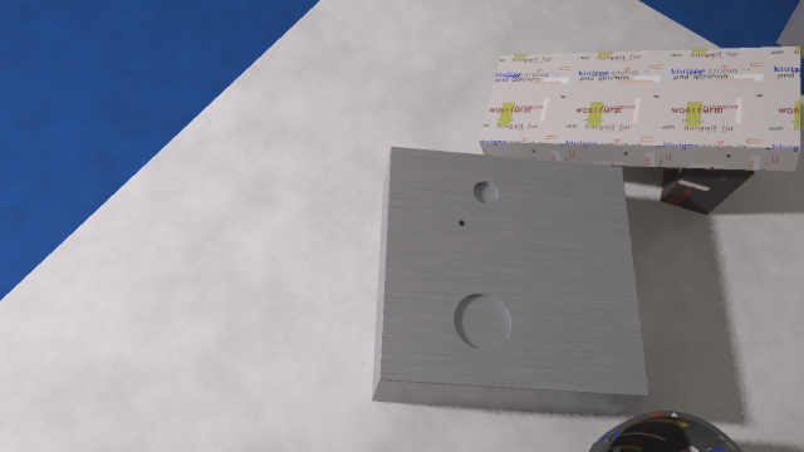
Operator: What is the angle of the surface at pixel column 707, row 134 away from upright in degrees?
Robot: Roughly 65°
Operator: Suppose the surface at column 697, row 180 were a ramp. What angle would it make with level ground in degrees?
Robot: Roughly 90°
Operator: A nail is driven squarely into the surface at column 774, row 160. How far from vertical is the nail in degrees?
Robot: Roughly 90°
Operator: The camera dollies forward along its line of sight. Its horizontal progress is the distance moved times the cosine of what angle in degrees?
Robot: Roughly 64°
